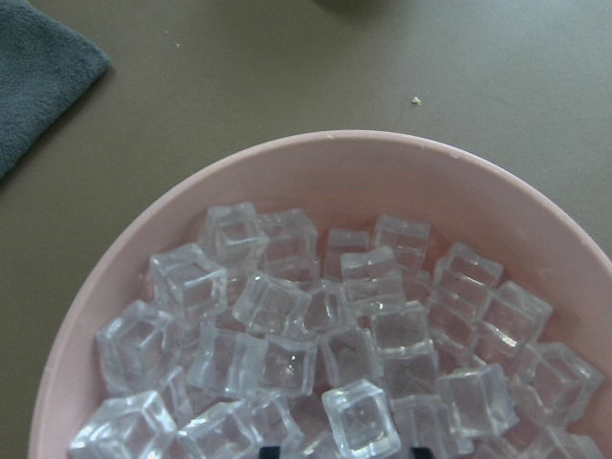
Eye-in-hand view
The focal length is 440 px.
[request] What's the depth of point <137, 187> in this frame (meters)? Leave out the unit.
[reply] 0.260
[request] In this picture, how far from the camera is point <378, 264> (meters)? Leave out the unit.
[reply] 0.199
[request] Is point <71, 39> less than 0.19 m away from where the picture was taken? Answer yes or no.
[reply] no
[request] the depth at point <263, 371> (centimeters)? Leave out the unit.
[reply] 18.5
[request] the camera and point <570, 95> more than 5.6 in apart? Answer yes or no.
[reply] yes
